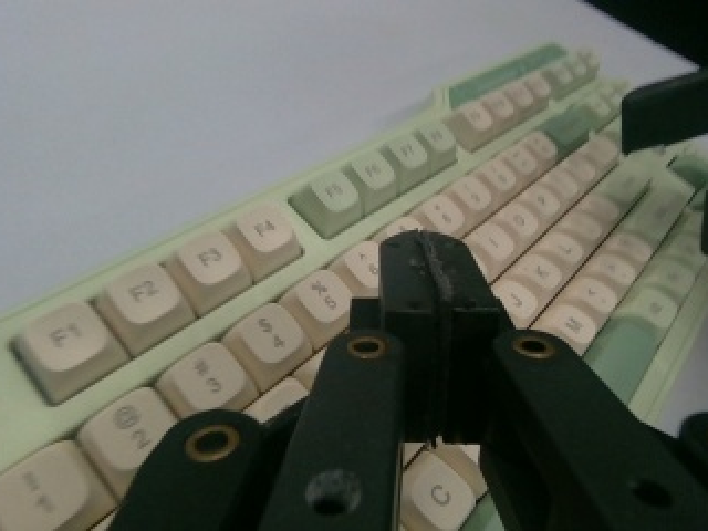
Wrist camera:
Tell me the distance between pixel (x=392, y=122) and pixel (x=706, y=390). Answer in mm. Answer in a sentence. Between pixel (x=392, y=122) and pixel (x=706, y=390), the distance is 183 millimetres.
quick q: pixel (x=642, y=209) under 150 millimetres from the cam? no
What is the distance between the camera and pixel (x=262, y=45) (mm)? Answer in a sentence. The camera's distance to pixel (x=262, y=45) comes out to 268 millimetres.
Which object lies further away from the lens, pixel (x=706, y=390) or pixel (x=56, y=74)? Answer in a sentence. Between pixel (x=706, y=390) and pixel (x=56, y=74), the object deeper in the scene is pixel (x=56, y=74).
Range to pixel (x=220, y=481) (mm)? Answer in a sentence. The depth at pixel (x=220, y=481) is 52 millimetres.
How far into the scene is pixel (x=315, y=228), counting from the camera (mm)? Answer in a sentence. Along the camera's viewing axis, pixel (x=315, y=228) is 152 millimetres out.
